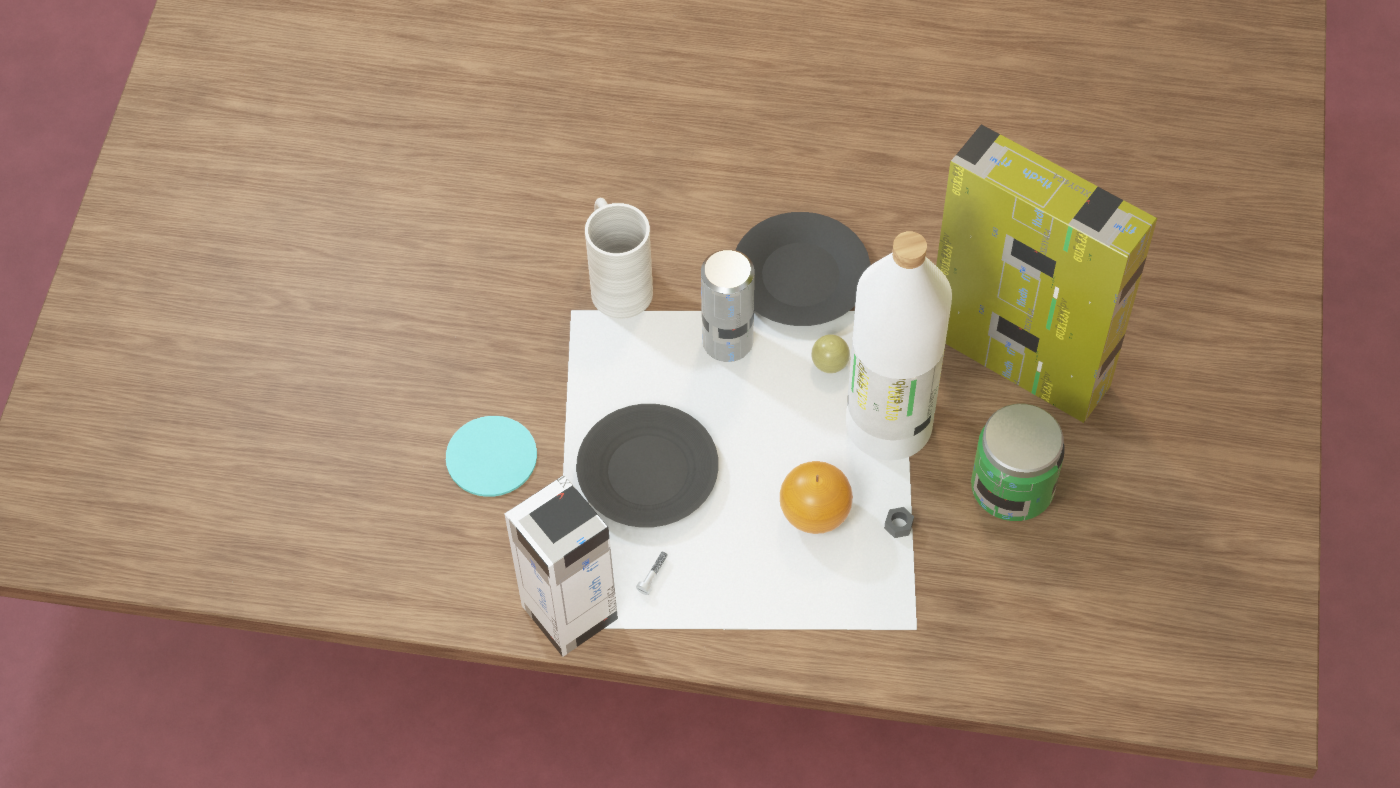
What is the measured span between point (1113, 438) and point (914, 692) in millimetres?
349

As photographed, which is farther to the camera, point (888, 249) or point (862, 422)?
point (888, 249)

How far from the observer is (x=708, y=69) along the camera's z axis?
8.111 feet

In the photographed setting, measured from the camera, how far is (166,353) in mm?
2284

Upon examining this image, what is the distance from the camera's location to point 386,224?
2.37m

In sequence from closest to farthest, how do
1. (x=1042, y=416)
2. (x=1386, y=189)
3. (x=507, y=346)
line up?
(x=1042, y=416) < (x=507, y=346) < (x=1386, y=189)

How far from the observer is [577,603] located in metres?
2.03

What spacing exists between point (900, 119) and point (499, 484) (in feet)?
2.05

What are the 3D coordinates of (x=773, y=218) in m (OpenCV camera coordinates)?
(0.078, -0.187, 2.343)

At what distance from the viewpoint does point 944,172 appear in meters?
2.39

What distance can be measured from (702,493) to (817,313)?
24.5 centimetres

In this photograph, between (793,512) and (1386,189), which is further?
(1386,189)

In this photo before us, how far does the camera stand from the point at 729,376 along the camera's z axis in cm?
225.9

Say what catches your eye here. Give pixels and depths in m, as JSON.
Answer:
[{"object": "ball", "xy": [830, 353], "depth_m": 2.228}, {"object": "can", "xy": [727, 305], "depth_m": 2.173}]

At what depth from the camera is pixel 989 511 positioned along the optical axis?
7.098 ft

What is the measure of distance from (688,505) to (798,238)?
34.6 centimetres

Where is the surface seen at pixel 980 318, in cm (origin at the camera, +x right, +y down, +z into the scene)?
(28.1, -7.6, 220.0)

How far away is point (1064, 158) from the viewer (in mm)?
2401
